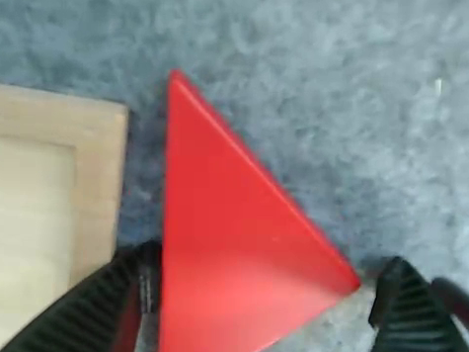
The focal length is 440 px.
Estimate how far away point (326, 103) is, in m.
0.101
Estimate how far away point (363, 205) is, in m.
0.110
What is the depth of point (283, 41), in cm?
9.6
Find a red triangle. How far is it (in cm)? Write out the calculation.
Pixel: (251, 270)
Opposite edges: (163, 239), (332, 246)
Span in the image = sqrt((332 - 163)^2 + (246 - 239)^2) = 169 px
Real span: about 4.2 cm
Depth = focal length * real span / span in the image = 440 * 4.2 / 169 = 10.9 cm
